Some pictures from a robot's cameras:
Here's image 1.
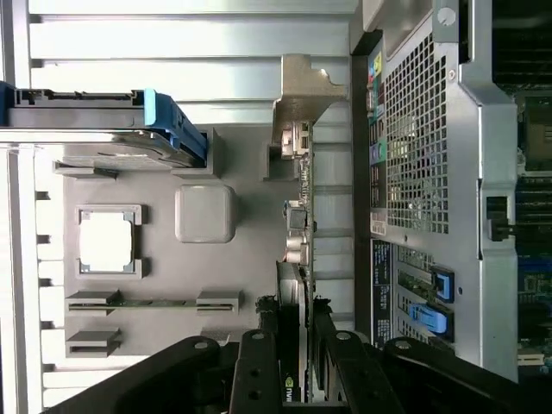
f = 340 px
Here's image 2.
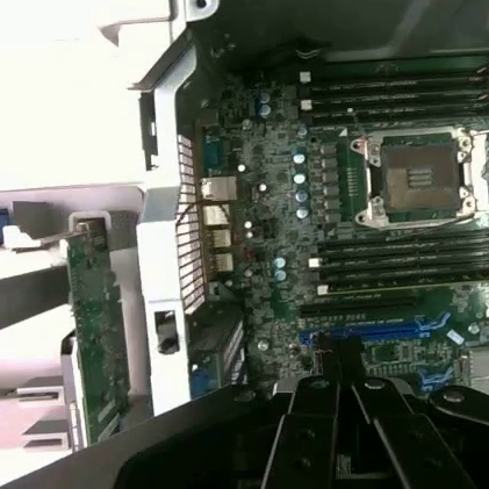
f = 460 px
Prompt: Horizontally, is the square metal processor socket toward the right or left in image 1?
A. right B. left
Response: B

